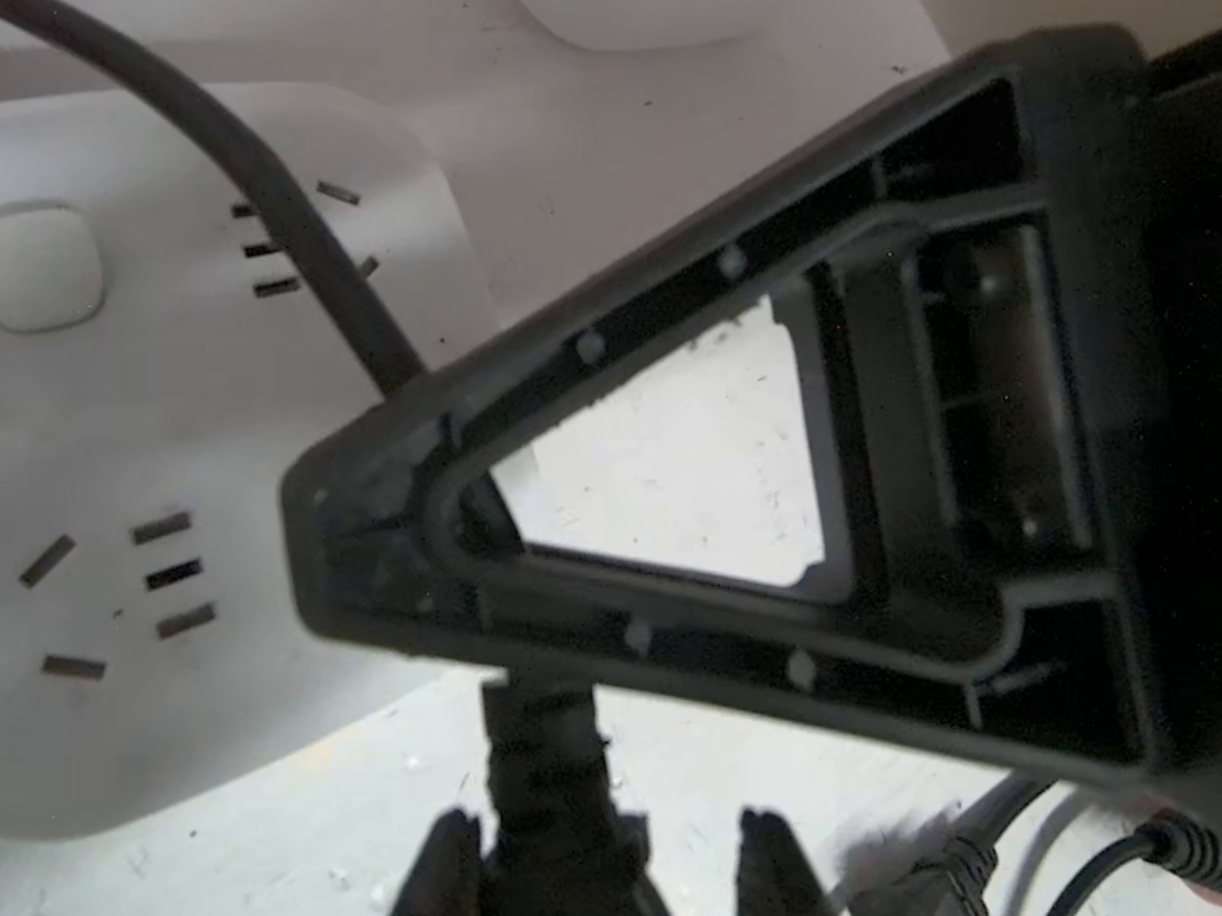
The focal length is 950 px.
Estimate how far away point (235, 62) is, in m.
0.190
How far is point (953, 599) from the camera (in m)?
0.089
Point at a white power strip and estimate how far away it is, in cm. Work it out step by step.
Location: (72, 371)
Edges: (15, 102), (171, 801)
Apparent size = √((171 - 15)² + (801 - 102)²) = 716 px
Actual size ≈ 9.5 cm
Distance = focal length · actual size / apparent size = 950 · 9.5 / 716 = 12.6 cm
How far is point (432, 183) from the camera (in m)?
0.174
